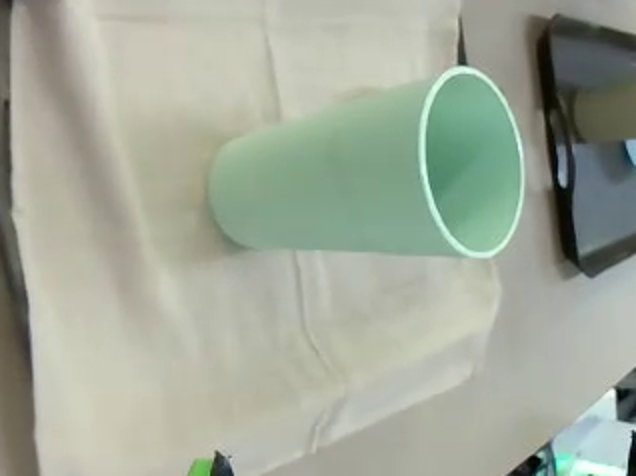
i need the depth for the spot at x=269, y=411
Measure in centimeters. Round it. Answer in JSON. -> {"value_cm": 41}
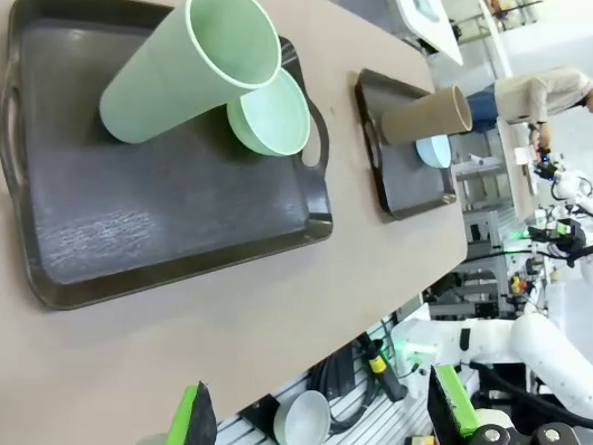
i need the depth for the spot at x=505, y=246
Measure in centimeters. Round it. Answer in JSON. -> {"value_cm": 223}
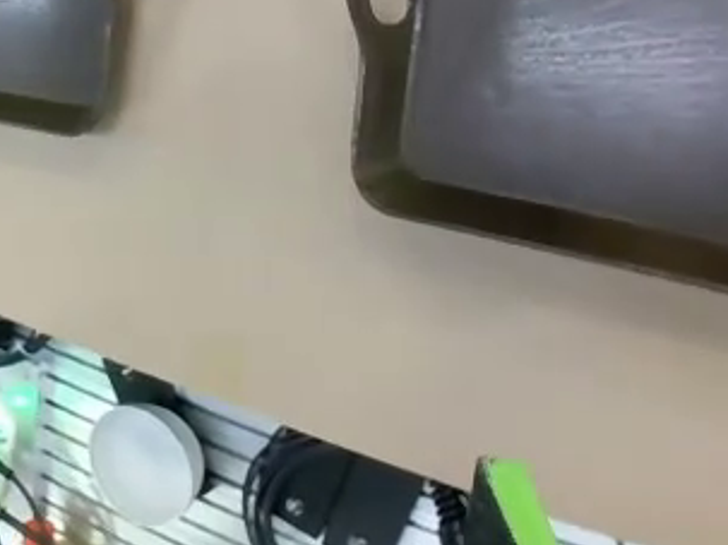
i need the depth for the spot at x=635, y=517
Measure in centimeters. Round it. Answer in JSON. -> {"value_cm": 47}
